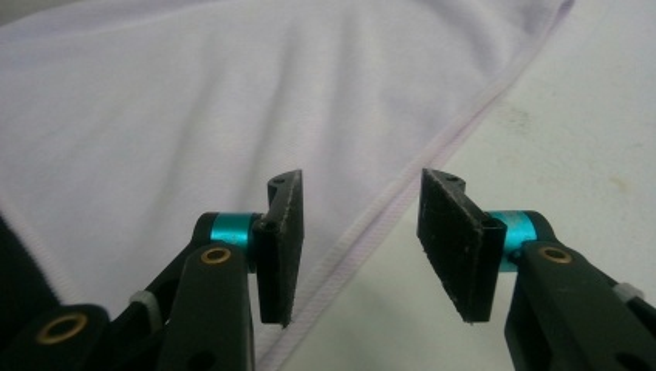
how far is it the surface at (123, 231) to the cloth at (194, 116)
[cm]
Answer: 8.3 centimetres.
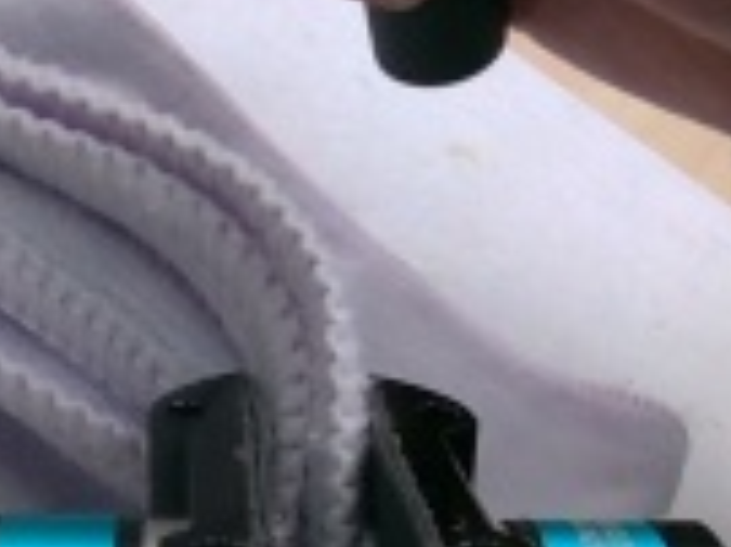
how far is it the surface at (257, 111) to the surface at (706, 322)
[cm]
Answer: 13.0 centimetres.
